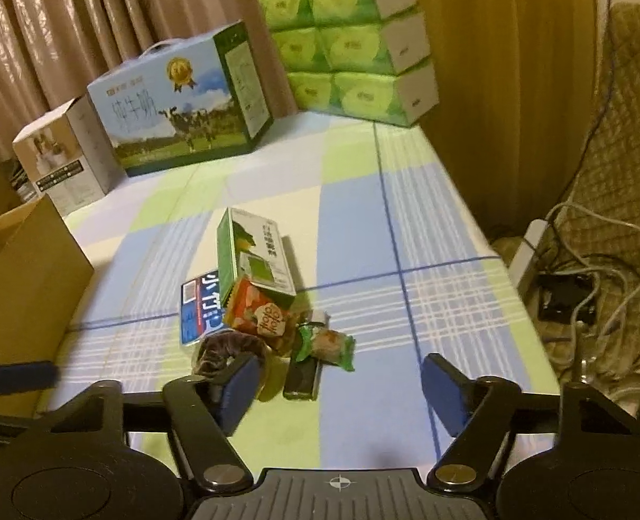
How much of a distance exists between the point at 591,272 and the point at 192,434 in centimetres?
78.8

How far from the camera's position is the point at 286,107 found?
72.0 centimetres

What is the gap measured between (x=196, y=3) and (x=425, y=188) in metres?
1.286

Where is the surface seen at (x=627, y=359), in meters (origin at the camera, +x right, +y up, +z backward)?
(0.520, -0.168, -0.506)

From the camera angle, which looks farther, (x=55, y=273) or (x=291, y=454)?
(x=55, y=273)

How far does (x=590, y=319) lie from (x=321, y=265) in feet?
1.731

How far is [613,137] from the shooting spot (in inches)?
21.84

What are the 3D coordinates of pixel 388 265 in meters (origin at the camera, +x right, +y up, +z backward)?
(0.062, -0.005, -0.358)

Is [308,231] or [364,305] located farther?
[308,231]

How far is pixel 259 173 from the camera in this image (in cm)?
55.3

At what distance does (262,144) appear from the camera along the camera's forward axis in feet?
2.071

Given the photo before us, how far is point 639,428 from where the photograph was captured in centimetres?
5.6

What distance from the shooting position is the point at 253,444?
0.255 meters

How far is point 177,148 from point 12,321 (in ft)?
1.337

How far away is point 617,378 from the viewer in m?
0.343

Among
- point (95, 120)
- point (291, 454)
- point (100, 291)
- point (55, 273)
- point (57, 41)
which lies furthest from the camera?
point (57, 41)

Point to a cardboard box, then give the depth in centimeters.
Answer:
(8, 291), 31.4 centimeters

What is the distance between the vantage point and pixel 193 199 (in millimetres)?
547
